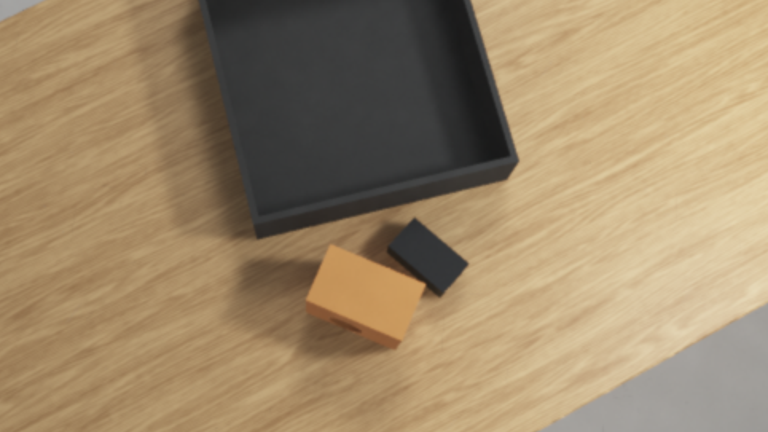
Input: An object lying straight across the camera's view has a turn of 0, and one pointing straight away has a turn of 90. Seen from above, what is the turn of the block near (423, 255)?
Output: 41 deg.
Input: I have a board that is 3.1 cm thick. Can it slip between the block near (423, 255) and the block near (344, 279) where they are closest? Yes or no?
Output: No.
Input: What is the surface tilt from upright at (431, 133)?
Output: 90 deg.
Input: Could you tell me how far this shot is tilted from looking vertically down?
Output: 16 deg.
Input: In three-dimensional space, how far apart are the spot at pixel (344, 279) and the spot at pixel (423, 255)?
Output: 9.5 cm.
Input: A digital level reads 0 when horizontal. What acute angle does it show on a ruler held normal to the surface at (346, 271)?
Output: 90 deg.
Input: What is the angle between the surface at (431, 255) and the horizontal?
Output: 0 deg.
